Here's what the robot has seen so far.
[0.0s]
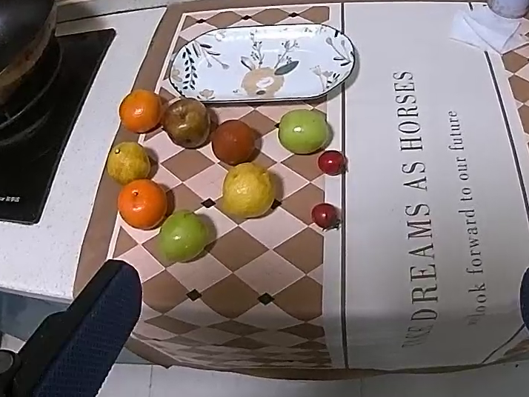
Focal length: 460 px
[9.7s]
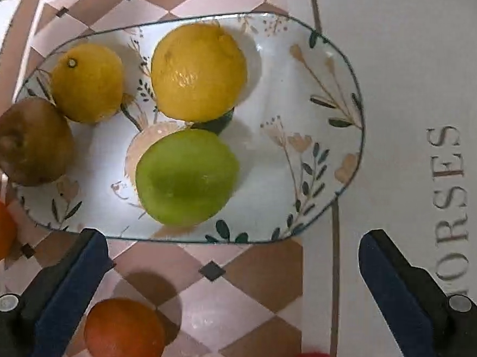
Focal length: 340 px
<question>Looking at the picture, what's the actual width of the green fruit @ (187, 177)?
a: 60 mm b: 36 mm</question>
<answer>a</answer>
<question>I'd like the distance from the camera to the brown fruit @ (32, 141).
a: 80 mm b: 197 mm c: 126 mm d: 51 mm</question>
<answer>b</answer>
